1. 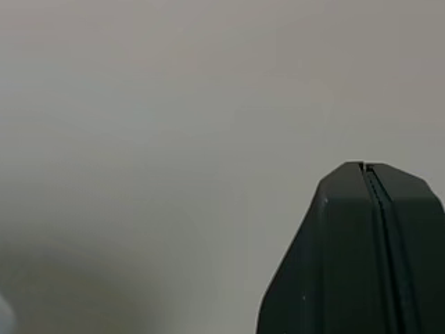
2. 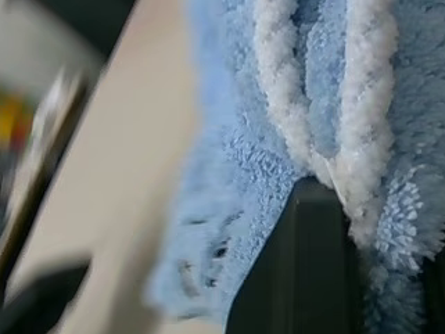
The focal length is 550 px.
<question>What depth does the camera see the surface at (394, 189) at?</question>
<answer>6.7 cm</answer>
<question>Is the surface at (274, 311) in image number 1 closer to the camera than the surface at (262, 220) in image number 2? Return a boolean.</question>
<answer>true</answer>
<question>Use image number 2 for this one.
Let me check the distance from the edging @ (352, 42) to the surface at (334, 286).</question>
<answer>3.2 cm</answer>
